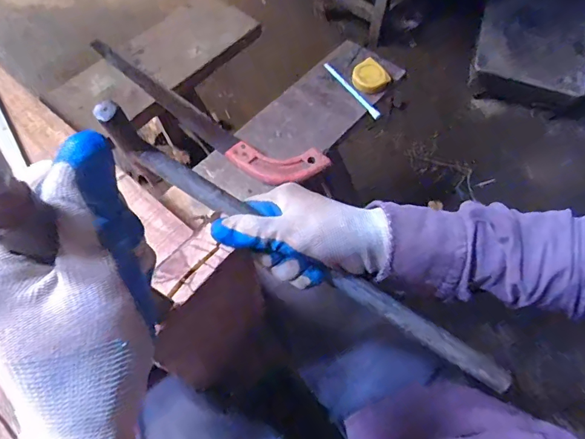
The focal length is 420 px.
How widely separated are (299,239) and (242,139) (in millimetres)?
350

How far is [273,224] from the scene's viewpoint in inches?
13.67

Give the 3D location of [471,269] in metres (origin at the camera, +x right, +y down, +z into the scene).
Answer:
(0.156, 0.042, 0.370)

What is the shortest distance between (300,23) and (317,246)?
134.4 cm

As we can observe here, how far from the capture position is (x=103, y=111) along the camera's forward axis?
1.118 feet

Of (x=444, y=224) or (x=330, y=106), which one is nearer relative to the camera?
(x=444, y=224)

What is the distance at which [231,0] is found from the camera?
1494 mm

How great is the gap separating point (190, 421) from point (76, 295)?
378mm

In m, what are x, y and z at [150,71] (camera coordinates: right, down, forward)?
(-0.246, -0.259, 0.709)

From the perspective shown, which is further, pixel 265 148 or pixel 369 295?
pixel 265 148

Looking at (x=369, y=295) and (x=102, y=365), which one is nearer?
(x=102, y=365)

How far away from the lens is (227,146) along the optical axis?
0.642 meters

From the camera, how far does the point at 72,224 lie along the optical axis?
0.532ft

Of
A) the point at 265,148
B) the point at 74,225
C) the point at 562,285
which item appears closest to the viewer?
the point at 74,225

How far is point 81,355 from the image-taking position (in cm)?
17.0

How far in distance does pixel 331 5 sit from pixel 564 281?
4.241 feet

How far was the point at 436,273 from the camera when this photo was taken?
36.4 cm

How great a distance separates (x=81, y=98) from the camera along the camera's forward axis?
68.9cm

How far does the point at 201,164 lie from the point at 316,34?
102.8 cm

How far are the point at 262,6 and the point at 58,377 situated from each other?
1569mm

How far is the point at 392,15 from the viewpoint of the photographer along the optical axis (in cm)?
121.2

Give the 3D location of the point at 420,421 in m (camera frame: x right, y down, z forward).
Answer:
(0.147, 0.227, 0.504)

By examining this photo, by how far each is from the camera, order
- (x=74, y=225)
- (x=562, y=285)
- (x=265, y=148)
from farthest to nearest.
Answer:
(x=265, y=148) → (x=562, y=285) → (x=74, y=225)
